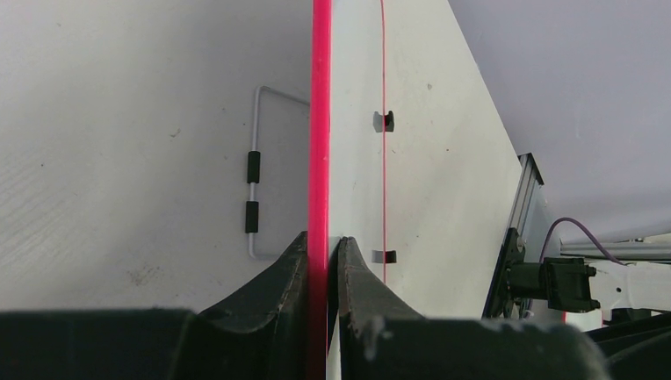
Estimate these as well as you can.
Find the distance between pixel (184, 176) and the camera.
282 mm

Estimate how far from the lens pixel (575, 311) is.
546 mm

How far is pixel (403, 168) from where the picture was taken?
482 mm

